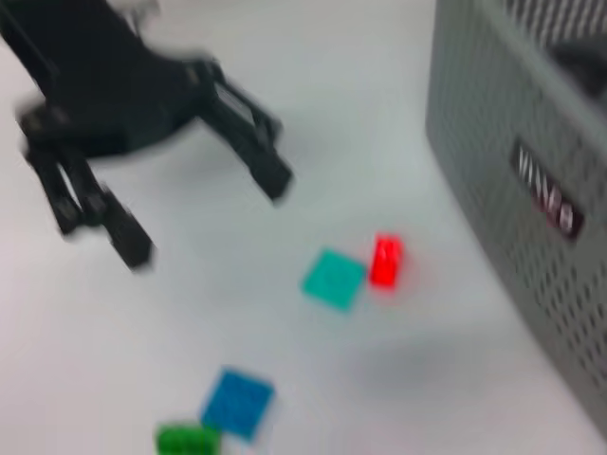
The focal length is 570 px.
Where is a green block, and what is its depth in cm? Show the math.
Pixel: (180, 440)
Edges: (156, 439), (220, 439)
Apparent size = 220 - 156 = 64 px
Real size ~ 3.2 cm
Depth = focal length * real size / apparent size = 570 * 3.2 / 64 = 28.5 cm
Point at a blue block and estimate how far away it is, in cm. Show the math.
Pixel: (241, 398)
Edges: (213, 394), (262, 415)
Apparent size = sqrt((262 - 213)**2 + (415 - 394)**2) = 53 px
Real size ~ 2.8 cm
Depth = focal length * real size / apparent size = 570 * 2.8 / 53 = 30.1 cm
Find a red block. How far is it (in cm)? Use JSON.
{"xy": [389, 245], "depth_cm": 34.7}
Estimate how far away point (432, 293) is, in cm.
33.8
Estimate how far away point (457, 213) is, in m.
0.37
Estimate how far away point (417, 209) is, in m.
0.37
